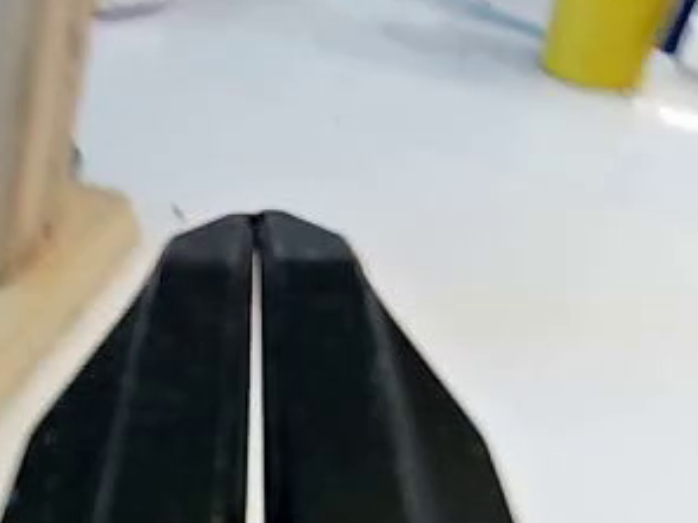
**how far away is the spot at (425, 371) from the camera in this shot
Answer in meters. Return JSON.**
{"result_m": 0.07}

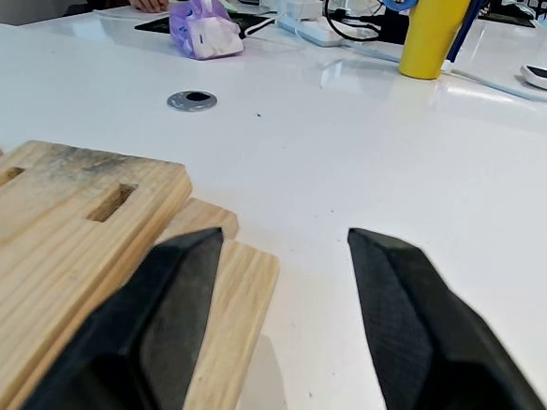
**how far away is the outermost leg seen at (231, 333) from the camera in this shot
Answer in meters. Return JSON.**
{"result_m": 0.12}

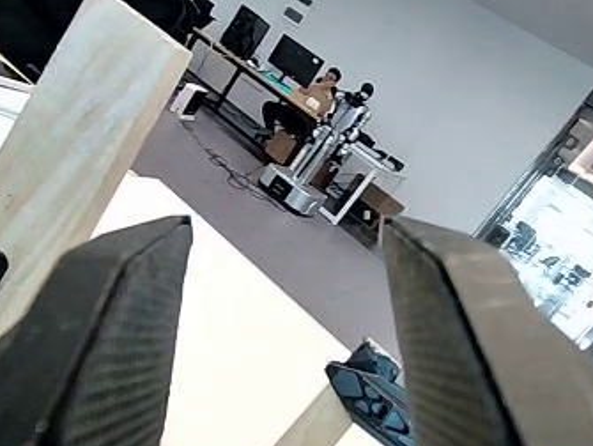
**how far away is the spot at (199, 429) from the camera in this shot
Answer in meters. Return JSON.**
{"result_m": 0.39}

